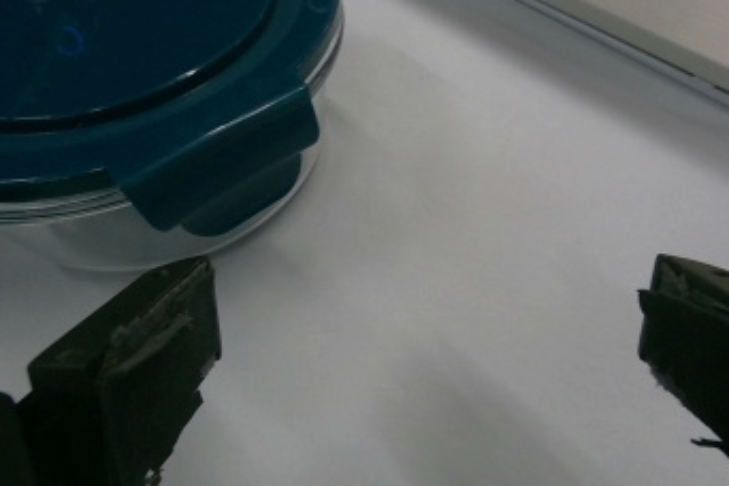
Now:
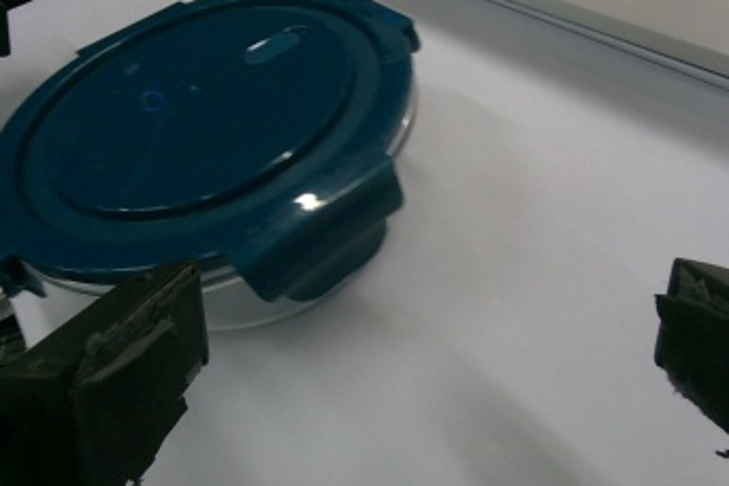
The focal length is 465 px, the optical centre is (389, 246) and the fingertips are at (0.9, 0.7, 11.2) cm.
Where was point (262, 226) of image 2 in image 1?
[154, 144]
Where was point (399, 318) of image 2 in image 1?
[316, 268]
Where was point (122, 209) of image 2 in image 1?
out of view
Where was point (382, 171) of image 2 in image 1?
[295, 97]
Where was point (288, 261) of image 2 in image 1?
[181, 181]
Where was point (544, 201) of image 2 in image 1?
[472, 159]
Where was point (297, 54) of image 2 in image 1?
out of view
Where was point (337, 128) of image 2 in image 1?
[251, 51]
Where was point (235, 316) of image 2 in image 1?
[129, 256]
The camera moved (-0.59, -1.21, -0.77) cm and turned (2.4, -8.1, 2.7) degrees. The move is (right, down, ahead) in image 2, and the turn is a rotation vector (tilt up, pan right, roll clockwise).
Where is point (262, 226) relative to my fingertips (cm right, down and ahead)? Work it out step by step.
Same point in image 1: (154, 144)
Lens distortion: small
With the camera's turn undone = (154, 144) rotated by (-2.4, 8.1, -2.7) degrees = (229, 178)
Shift in y = 178 - 226 = -48 px
Pixels from centre = 178 - 246 = -68 px
Depth = (focal length × move down - pixels from centre × move ahead) / shift = (465 × (-1.21) - (-68) × (-0.77)) / (-48) = (-562.65 - 52.36) / (-48) = -615.01 / (-48) = 12.8 cm
Right of the camera = (x - centre x) × depth / focal length = (262 - 389) × 12.8 / 465 = -3.5 cm
Down from the camera = (y - centre y) × depth / focal length = (226 - 246) × 12.8 / 465 = -0.6 cm
From the fingertips = (right, down, depth) - fingertips = (-3.5, -0.6, 12.8) - (0.9, 0.7, 11.2) = (-4.4, -1.3, 1.6) cm
Is that point where the fingertips would close? no
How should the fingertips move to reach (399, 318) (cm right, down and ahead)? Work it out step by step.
Same point in image 1: (316, 268)
Lens distortion: small
With the camera's turn undone = (316, 268) rotated by (-2.4, 8.1, -2.7) degrees = (384, 289)
Shift in y = 289 - 318 = -29 px
Pixels from centre = 289 - 246 = 43 px
Depth = (focal length × move down - pixels from centre × move ahead) / shift = (465 × (-1.21) - 43 × (-0.77)) / (-29) = (-562.65 - (-33.11)) / (-29) = -529.54 / (-29) = 18.3 cm
Right of the camera = (x - centre x) × depth / focal length = (399 - 389) × 18.3 / 465 = 0.4 cm
Down from the camera = (y - centre y) × depth / focal length = (318 - 246) × 18.3 / 465 = 2.8 cm
From the fingertips = (right, down, depth) - fingertips = (0.4, 2.8, 18.3) - (0.9, 0.7, 11.2) = (-0.5, 2.1, 7.1) cm
Is that point where the fingertips would close? no
